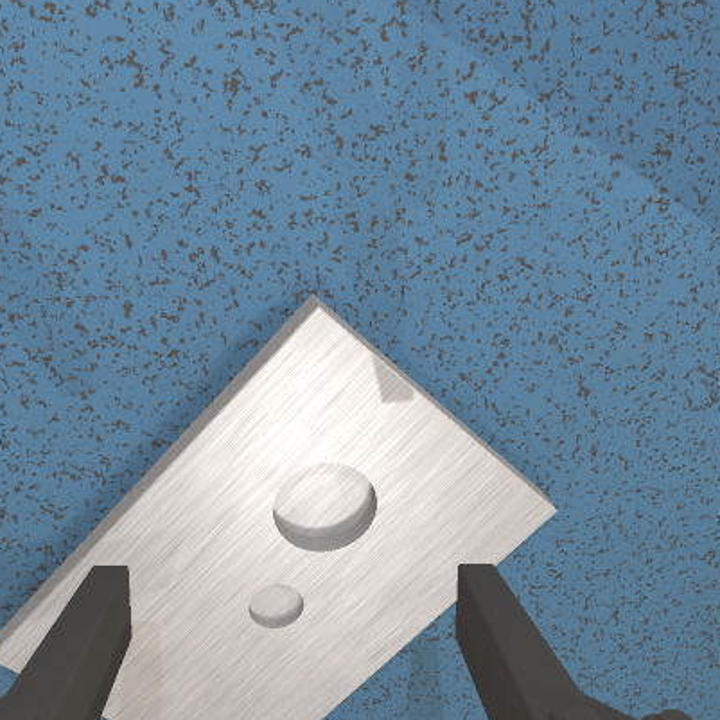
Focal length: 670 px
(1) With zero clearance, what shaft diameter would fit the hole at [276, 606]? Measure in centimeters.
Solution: 1.9
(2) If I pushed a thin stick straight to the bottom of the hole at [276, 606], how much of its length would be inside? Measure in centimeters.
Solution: 0.4
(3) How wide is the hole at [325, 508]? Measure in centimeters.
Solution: 3.3
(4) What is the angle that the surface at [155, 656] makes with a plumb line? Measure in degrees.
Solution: 90
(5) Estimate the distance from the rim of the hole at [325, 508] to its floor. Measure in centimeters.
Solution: 0.8
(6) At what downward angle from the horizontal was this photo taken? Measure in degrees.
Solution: 65
